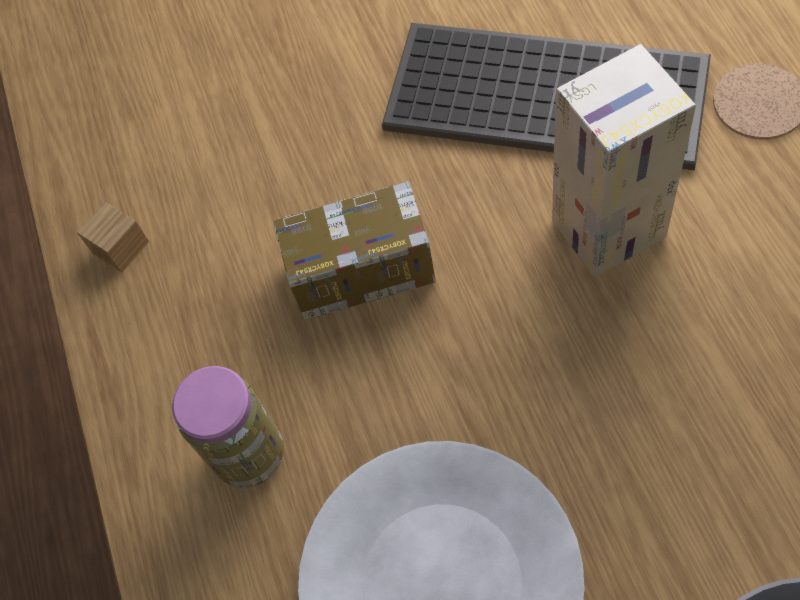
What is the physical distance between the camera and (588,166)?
0.816m

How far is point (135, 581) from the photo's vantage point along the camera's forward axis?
0.862 meters

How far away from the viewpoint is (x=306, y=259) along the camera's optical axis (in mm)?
896

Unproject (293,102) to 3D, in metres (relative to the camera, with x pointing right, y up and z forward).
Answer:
(-0.108, 0.201, 1.067)

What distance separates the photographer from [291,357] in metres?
0.938

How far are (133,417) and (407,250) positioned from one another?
0.286 m

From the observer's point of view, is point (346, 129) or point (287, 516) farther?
point (346, 129)

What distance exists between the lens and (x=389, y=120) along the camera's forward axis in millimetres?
1026

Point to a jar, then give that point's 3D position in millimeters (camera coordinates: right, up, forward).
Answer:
(228, 426), at (-128, -94, 780)

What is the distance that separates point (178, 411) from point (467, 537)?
9.90 inches

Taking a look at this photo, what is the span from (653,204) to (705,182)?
4.73 inches

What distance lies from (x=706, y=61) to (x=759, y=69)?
0.052 m

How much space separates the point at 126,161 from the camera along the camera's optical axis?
1057 millimetres

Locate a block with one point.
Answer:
(113, 237)

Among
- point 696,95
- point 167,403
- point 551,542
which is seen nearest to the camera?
point 551,542

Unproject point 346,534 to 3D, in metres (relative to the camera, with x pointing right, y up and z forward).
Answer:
(-0.043, -0.189, 0.847)

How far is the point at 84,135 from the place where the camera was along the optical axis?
1079mm

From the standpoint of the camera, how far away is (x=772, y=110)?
99.3 cm

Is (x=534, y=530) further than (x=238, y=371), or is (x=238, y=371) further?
(x=238, y=371)
